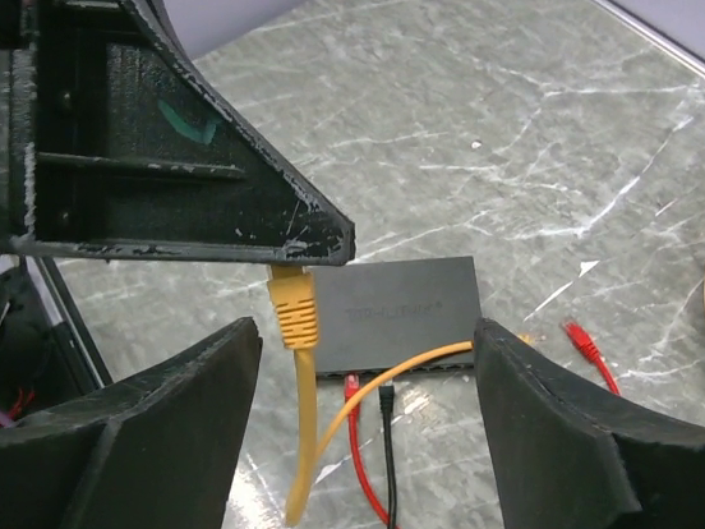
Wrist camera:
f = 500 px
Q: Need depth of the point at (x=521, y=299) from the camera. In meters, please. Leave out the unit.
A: 0.458
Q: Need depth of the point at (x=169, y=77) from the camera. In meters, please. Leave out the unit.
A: 0.137
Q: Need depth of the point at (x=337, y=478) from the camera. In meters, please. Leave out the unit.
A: 0.406
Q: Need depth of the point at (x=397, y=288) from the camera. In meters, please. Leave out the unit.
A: 0.448
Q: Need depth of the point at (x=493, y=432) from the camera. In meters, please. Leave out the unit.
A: 0.117
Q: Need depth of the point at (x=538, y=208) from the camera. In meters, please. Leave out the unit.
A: 0.499
